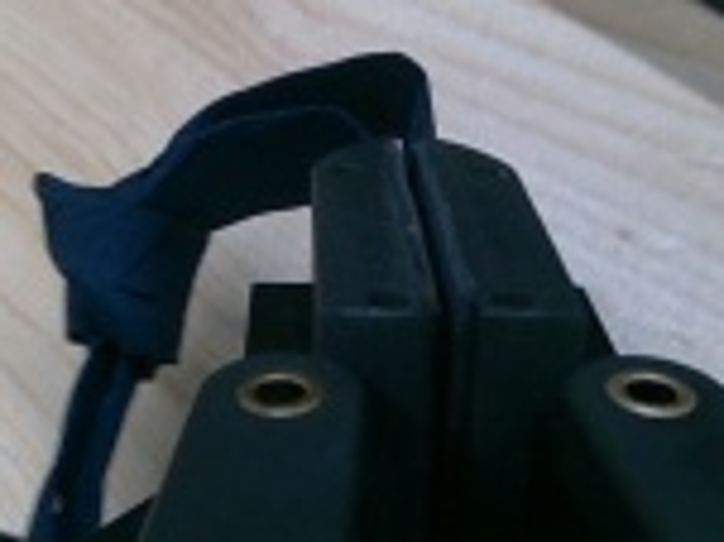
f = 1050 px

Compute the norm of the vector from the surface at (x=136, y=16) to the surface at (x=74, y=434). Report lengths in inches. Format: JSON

{"value_in": 3.2}

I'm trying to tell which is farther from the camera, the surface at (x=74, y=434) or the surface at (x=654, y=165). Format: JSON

{"value": "surface at (x=654, y=165)"}

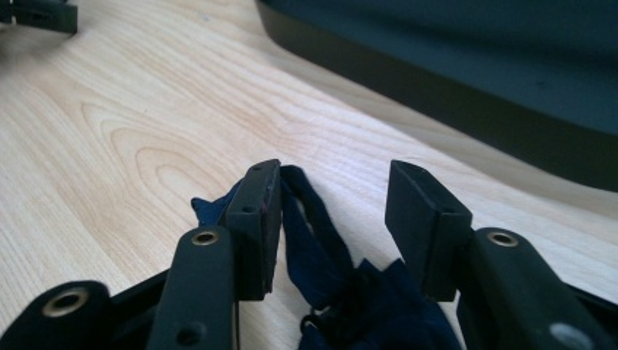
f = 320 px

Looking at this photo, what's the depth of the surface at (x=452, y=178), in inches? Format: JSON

{"value_in": 5.4}

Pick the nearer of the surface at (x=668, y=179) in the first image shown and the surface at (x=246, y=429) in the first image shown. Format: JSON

{"value": "surface at (x=246, y=429) in the first image shown"}

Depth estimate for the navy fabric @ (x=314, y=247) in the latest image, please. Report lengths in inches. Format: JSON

{"value_in": 4.5}

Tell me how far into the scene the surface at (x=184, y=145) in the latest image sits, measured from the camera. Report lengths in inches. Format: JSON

{"value_in": 7.0}

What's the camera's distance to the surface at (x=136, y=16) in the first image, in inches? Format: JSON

{"value_in": 6.9}

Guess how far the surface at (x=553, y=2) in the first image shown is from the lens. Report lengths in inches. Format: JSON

{"value_in": 6.5}

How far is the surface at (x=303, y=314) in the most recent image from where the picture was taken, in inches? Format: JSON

{"value_in": 4.2}

